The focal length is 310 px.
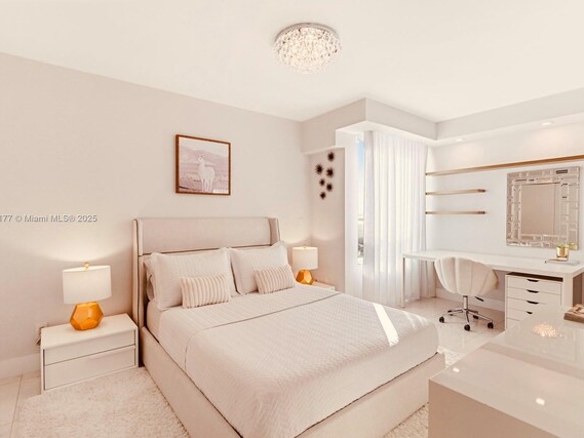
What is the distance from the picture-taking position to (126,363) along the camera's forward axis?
99.8 inches

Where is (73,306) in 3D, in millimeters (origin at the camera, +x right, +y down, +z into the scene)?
(-1940, 774, 2731)

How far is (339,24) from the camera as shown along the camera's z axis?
2090 mm

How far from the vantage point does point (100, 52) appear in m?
2.46

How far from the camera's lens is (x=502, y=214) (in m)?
4.04

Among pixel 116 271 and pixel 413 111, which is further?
pixel 413 111

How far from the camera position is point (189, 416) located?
5.78ft

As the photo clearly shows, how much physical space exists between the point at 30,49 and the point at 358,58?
8.55 feet

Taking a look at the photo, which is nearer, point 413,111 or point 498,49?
point 498,49

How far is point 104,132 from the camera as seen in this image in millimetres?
2850

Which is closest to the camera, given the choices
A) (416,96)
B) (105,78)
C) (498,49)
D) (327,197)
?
(498,49)

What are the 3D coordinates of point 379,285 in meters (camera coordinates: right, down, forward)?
(1.14, 0.87, 4.00)

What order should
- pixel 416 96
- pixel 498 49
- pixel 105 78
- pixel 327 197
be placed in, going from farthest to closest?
1. pixel 327 197
2. pixel 416 96
3. pixel 105 78
4. pixel 498 49

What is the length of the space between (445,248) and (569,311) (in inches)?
138

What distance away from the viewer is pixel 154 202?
3.13 metres

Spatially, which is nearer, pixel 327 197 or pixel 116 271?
pixel 116 271

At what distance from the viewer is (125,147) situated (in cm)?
296

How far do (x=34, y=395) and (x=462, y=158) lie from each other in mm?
5326

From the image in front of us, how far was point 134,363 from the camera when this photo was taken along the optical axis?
2.57 m

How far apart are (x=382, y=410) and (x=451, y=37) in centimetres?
254

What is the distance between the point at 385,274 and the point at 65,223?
11.8 ft

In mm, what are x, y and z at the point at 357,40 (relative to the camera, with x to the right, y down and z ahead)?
(487, -1325, 2271)

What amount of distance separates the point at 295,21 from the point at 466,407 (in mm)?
2272
